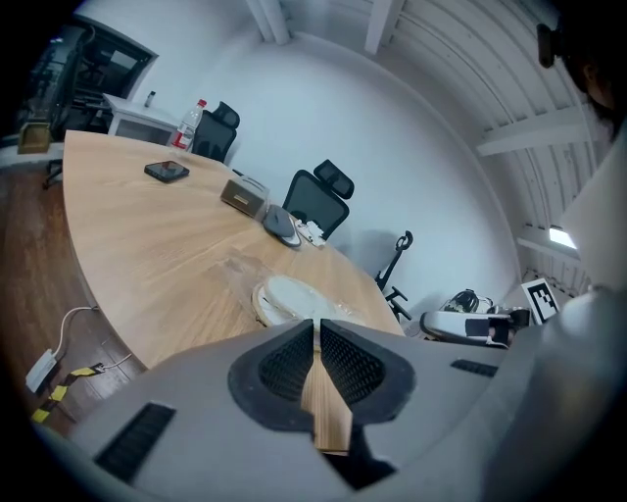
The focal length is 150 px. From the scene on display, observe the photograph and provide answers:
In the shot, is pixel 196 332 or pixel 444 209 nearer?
pixel 196 332

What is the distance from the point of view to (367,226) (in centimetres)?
157.8

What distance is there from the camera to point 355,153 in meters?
1.36

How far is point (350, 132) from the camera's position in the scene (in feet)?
4.27

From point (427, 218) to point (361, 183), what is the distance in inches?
35.53

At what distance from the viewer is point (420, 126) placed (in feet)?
3.88

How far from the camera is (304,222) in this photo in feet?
3.57

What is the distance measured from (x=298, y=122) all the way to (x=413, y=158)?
1.32 m

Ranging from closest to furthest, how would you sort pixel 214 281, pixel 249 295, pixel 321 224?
pixel 214 281, pixel 249 295, pixel 321 224

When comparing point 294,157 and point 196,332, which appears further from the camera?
point 294,157

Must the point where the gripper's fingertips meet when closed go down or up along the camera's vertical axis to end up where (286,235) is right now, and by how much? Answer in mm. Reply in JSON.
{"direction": "up", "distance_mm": 94}

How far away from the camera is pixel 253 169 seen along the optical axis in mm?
1467

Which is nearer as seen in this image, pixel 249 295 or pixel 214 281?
pixel 214 281

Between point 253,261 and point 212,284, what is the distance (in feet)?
0.35

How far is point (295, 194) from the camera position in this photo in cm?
100.4

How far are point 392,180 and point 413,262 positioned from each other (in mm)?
1018

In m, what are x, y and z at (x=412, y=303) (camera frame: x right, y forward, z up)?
(1.381, 1.818, -0.770)

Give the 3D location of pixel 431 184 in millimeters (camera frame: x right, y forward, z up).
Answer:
(1344, 1382, 750)

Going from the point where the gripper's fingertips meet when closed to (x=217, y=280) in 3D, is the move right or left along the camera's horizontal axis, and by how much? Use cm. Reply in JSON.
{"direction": "left", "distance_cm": 14.3}

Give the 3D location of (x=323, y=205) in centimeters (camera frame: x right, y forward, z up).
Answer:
(6.2, 110.8, 33.8)

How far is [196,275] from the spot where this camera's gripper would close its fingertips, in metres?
0.17

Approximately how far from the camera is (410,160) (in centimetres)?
132.6

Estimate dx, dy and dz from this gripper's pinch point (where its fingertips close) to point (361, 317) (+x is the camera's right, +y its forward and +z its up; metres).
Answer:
(0.114, 0.258, -0.129)

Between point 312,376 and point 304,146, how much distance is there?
1749 millimetres

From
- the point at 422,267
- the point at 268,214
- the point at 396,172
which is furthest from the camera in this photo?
the point at 422,267

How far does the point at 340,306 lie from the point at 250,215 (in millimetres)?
356

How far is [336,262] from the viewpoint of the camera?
2.103 feet
